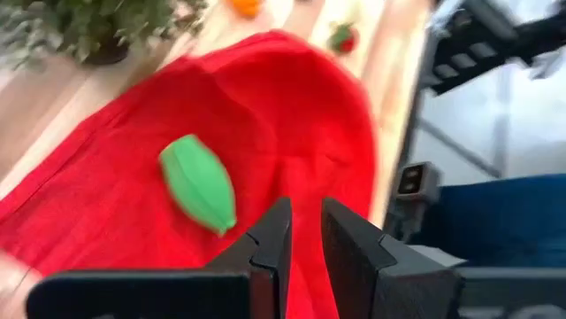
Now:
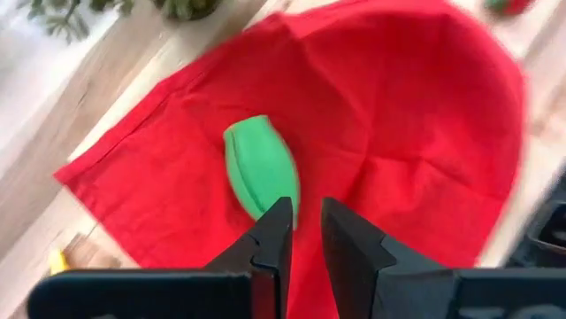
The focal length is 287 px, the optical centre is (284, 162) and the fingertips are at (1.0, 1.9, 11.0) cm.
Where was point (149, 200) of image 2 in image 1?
[87, 234]
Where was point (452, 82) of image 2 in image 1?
[324, 98]
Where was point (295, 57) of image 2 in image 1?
[208, 88]
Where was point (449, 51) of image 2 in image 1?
[317, 76]
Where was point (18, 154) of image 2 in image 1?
out of view
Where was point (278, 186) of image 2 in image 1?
[220, 190]
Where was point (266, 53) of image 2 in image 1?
[182, 87]
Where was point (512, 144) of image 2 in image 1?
[370, 135]
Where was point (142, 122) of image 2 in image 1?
[69, 160]
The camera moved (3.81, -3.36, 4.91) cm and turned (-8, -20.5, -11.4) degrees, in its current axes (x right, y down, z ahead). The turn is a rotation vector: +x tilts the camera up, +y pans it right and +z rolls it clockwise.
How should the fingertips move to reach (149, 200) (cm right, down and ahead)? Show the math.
In image 1: (87, 234)
Lens distortion: small
Corrected for the turn = (87, 234) rotated by (8, 20.5, 11.4) degrees = (209, 161)
Shift in x = 209 - 149 = 60 px
Pixels from centre = 209 - 284 = -75 px
Depth = (focal length * move right - pixels from centre * move ahead) / shift = (287 * 3.81 - (-75) * 4.91) / 60 = (1093.47 - (-368.25)) / 60 = 1461.72 / 60 = 24.4 cm
Right of the camera ≈ -11.6 cm
Down from the camera ≈ 3.3 cm
From the fingertips = (right, down, depth) - fingertips = (-11.6, 3.3, 24.4) - (1.0, 1.9, 11.0) = (-12.6, 1.4, 13.4) cm
Between the fingers? no
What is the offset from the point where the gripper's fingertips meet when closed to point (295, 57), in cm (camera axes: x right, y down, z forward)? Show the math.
In image 1: (208, 88)
Lens distortion: small
Corrected for the turn = (208, 88) rotated by (8, 20.5, 11.4) degrees = (332, 41)
Shift in x = 332 - 295 = 37 px
Pixels from centre = 332 - 284 = 48 px
Depth = (focal length * move right - pixels from centre * move ahead) / shift = (287 * 3.81 - 48 * 4.91) / 37 = (1093.47 - 235.68) / 37 = 857.79 / 37 = 23.2 cm
Right of the camera = (x - centre x) * depth / focal length = (295 - 284) * 23.2 / 287 = 0.9 cm
Down from the camera = (y - centre y) * depth / focal length = (57 - 162) * 23.2 / 287 = -8.5 cm
From the fingertips = (right, down, depth) - fingertips = (0.9, -8.5, 23.2) - (1.0, 1.9, 11.0) = (-0.1, -10.4, 12.2) cm
Between the fingers? no
